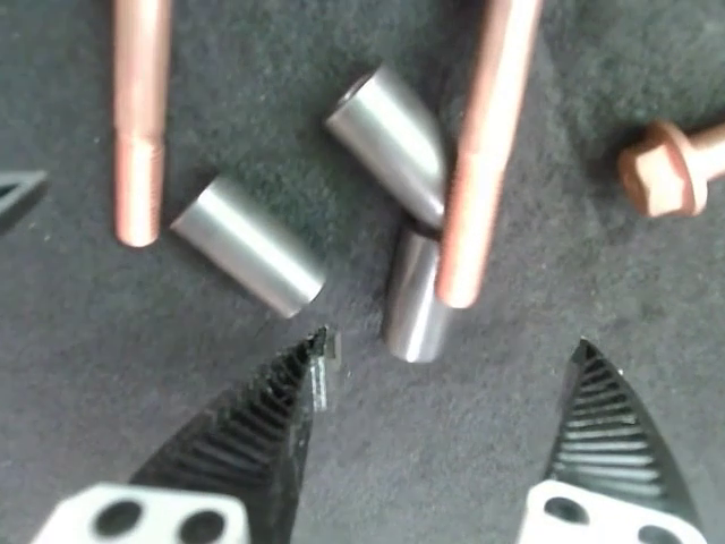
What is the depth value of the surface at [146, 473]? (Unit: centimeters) Approximately 8.2 cm.
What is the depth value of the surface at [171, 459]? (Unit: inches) Approximately 3.4 in.
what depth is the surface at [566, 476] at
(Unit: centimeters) Approximately 8.0 cm.
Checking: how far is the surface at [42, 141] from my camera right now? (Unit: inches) Approximately 5.2 in.
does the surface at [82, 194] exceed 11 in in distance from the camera No.
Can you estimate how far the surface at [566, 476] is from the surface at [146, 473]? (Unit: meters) Approximately 0.066 m.
